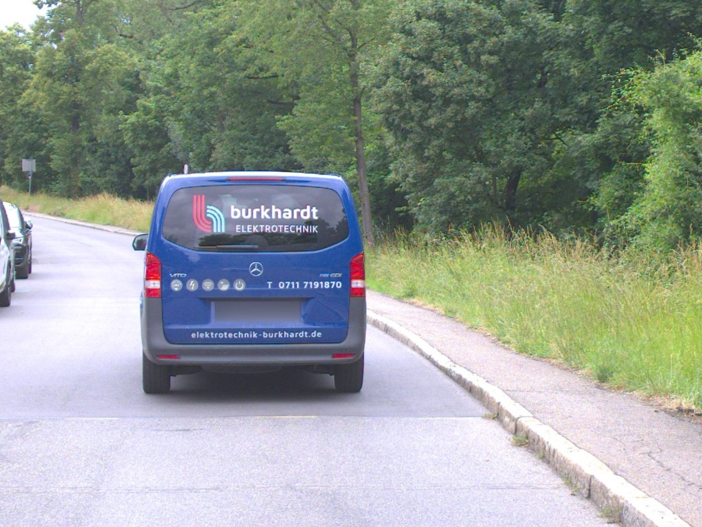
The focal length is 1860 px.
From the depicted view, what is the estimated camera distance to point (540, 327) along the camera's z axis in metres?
20.6

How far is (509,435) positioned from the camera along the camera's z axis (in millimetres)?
13090

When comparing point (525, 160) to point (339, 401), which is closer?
point (339, 401)

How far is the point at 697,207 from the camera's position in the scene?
80.0 ft

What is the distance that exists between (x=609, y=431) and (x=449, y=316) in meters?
12.7

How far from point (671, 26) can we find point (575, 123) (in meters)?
4.63

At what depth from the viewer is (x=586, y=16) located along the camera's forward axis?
39.1m

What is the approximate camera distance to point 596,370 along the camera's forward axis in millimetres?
17473

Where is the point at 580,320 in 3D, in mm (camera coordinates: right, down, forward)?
(2292, 561, 18543)

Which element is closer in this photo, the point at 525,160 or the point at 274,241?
the point at 274,241

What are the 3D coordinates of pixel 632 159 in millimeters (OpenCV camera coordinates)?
(5805, -2140, 38313)

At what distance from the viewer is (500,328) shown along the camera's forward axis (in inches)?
901

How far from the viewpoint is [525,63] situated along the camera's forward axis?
133 ft

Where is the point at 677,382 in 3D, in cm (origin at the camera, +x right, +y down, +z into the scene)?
(264, 96, 1505)

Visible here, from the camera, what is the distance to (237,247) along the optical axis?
47.5 ft

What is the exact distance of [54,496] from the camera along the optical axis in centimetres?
1009

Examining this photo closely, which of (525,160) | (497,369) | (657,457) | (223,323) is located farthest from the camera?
(525,160)

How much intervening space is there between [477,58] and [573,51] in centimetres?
209

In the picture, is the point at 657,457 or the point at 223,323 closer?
the point at 657,457

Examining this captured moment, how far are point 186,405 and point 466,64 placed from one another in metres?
26.8

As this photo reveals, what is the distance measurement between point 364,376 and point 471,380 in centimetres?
190

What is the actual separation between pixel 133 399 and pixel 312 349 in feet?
5.21

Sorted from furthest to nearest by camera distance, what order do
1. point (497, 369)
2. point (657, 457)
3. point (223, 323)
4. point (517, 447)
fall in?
point (497, 369), point (223, 323), point (517, 447), point (657, 457)
